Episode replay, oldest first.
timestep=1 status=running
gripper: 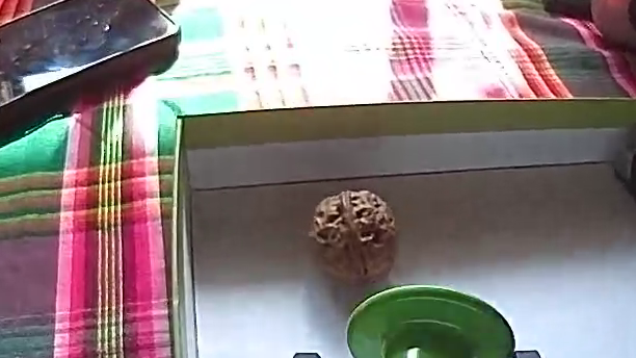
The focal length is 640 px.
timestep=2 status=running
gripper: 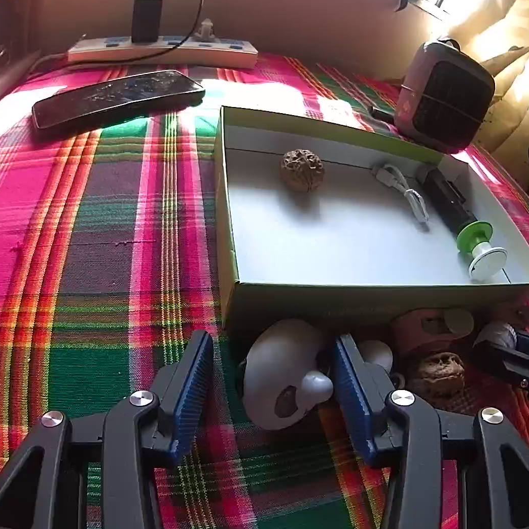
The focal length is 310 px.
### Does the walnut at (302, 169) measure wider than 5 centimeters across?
No.

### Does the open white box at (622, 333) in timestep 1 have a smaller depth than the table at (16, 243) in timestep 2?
No.

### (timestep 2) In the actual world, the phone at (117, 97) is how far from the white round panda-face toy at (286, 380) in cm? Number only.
26.1

